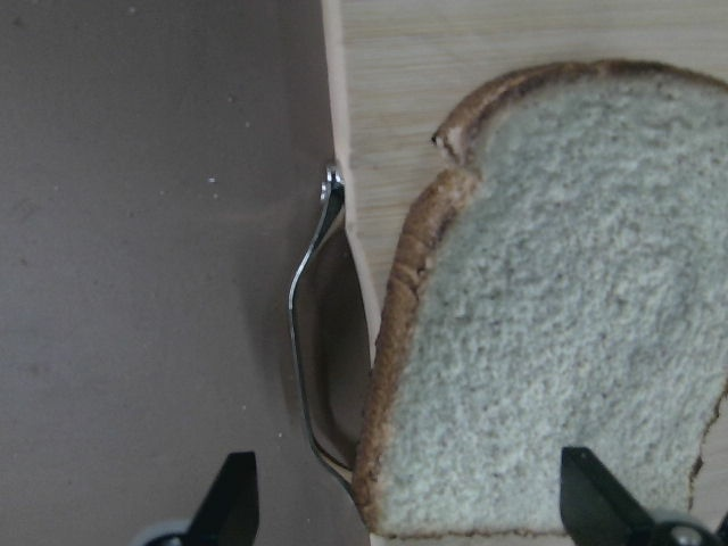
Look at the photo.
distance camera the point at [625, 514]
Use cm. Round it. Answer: 11
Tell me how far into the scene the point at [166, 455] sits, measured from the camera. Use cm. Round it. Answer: 16
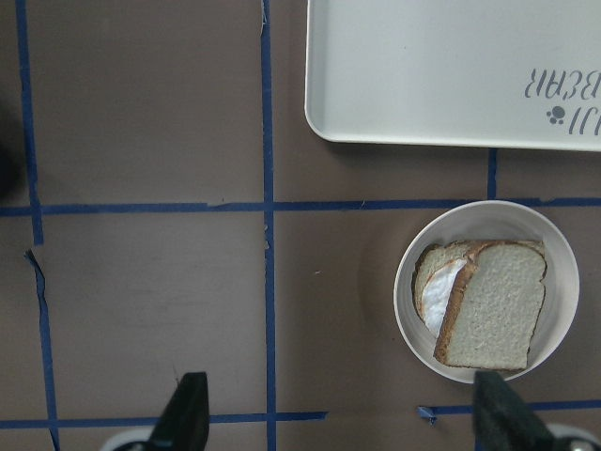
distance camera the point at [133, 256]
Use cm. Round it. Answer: 47
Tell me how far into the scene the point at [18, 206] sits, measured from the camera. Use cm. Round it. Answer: 45
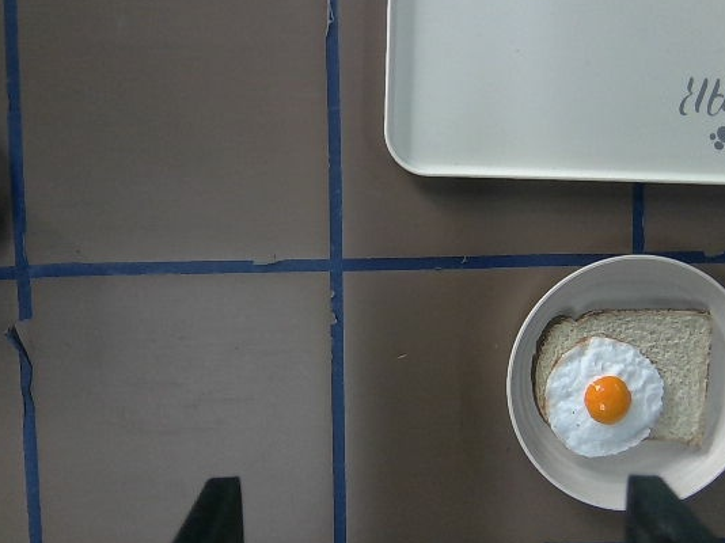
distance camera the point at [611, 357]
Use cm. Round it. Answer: 48
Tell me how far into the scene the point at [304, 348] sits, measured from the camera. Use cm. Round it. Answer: 50
